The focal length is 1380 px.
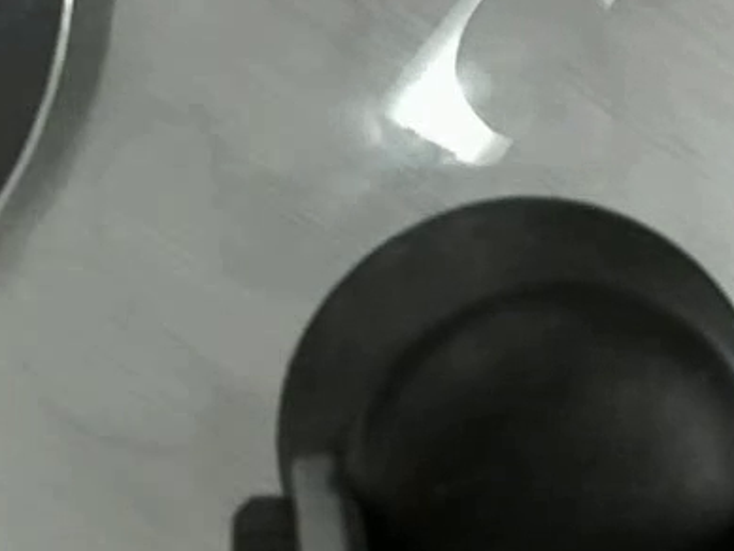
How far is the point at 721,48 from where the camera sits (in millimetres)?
467

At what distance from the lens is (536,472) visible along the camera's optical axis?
0.496 feet

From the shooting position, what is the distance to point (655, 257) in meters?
0.169

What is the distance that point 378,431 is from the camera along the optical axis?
0.506 ft

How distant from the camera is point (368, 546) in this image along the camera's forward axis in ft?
0.509

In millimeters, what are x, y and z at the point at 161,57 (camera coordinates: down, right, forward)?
(-73, -70, 474)

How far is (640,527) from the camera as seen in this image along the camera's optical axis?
0.151m

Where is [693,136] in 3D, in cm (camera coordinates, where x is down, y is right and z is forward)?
(-4.5, 10.8, 47.2)

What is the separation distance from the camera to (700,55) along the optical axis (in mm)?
468

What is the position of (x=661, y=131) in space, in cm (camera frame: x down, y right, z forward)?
(-4.7, 9.7, 47.2)

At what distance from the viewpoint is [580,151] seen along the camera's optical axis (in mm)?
474

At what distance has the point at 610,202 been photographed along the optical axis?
0.477 m
